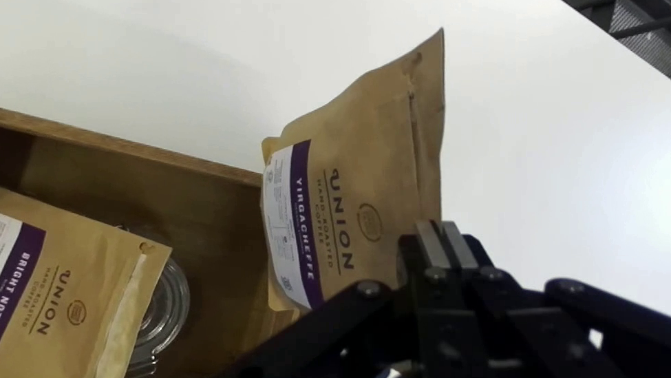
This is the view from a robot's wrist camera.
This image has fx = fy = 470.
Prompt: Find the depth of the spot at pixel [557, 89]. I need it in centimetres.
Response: It's roughly 69.8 cm from the lens.

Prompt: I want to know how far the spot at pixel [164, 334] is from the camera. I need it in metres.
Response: 0.385 m from the camera.

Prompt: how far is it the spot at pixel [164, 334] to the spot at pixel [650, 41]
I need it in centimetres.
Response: Around 155.6 cm.

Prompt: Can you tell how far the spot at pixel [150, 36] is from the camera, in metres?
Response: Roughly 0.468 m from the viewpoint.

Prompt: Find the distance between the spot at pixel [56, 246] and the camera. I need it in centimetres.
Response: About 34.9 cm.

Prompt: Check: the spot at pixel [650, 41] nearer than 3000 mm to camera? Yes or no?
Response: yes

